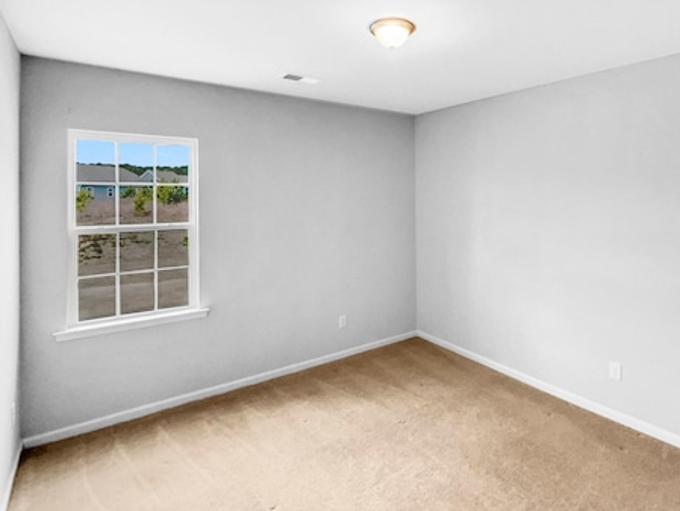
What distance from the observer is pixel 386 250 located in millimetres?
4994

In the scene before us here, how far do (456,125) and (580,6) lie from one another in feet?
7.73

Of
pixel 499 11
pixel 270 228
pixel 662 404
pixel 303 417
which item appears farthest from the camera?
pixel 270 228

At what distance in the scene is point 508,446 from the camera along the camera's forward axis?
2.90 meters

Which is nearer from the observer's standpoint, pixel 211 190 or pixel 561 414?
pixel 561 414

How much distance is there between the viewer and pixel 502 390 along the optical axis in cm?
376

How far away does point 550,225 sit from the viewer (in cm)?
365

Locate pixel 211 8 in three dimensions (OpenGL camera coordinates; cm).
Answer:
(-60, 118, -241)

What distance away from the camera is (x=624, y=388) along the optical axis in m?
3.07

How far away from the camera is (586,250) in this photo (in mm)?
3357

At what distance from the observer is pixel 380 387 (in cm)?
397

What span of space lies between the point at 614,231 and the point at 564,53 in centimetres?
127

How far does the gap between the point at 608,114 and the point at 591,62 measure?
0.39 meters

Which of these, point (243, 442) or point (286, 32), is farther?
point (243, 442)

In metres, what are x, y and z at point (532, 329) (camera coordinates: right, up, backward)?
(1.67, -0.65, -3.82)

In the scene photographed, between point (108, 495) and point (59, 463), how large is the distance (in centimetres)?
57

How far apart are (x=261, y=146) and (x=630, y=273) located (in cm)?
311

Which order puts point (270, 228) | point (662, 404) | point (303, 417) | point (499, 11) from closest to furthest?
1. point (499, 11)
2. point (662, 404)
3. point (303, 417)
4. point (270, 228)

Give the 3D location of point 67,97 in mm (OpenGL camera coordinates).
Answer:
(-1767, 1023, -3373)

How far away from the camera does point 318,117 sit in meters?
4.46

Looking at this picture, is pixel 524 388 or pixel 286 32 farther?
pixel 524 388

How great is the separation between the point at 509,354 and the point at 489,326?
329mm

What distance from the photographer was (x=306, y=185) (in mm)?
4432
